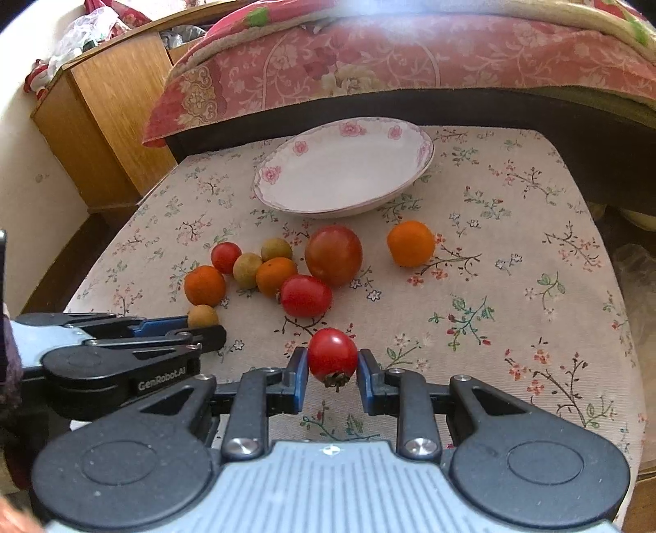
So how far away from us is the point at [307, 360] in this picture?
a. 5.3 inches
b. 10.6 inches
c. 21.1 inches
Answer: a
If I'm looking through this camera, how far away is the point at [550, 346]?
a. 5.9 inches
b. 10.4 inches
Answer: a
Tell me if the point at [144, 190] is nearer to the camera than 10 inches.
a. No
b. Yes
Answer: a
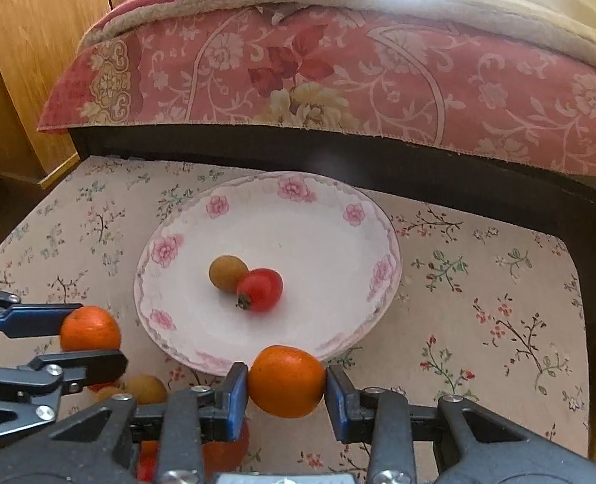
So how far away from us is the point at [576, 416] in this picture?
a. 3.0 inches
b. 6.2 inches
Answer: b
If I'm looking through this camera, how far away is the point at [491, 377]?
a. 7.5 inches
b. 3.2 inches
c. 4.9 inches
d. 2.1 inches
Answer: a
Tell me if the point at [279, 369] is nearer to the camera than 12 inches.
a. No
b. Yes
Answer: b
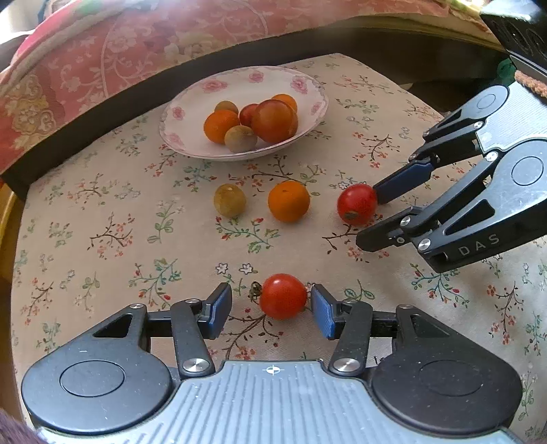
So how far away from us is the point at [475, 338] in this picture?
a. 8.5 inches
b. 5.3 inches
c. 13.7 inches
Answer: b
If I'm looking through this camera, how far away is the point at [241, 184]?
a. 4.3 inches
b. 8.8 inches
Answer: b
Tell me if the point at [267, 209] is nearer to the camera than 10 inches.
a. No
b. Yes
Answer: b
